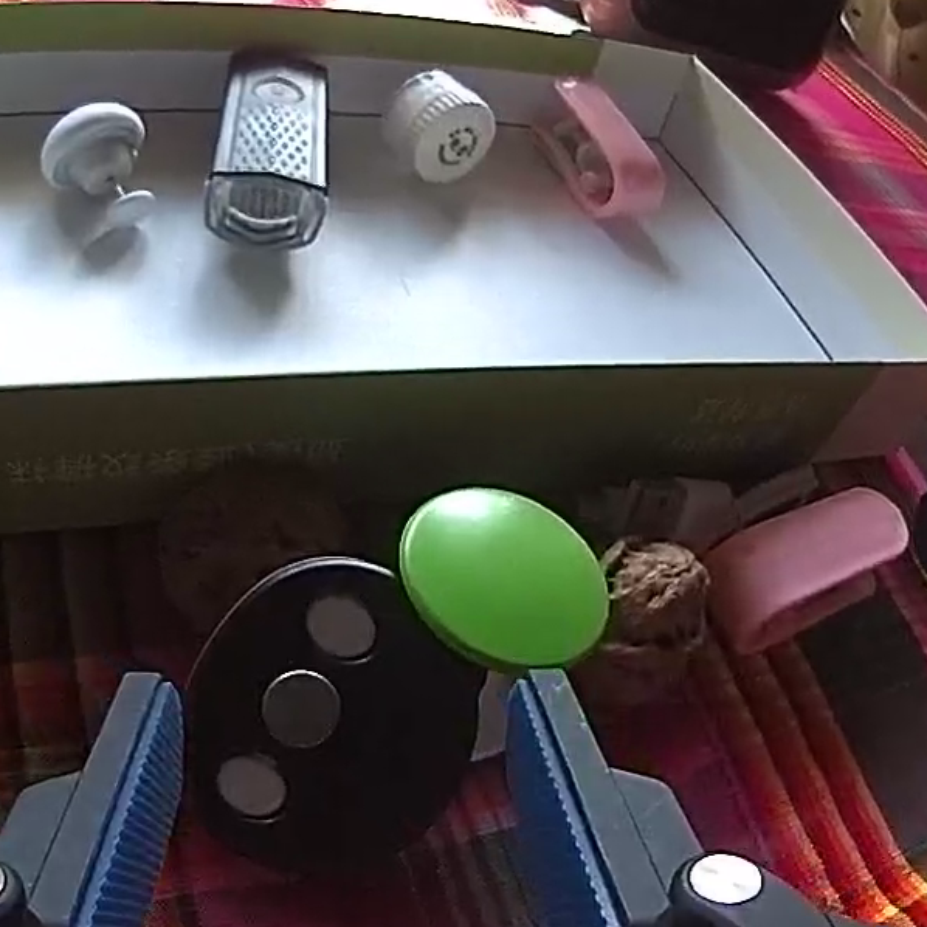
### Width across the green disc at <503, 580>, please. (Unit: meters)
0.033m.

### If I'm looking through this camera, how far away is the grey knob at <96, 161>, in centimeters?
20.9cm.

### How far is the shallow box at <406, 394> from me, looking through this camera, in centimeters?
15.3cm.

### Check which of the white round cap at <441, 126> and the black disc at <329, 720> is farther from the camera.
The white round cap.

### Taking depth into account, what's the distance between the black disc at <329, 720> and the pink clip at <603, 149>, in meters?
0.188m.

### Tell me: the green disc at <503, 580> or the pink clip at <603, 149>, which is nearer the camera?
The green disc.

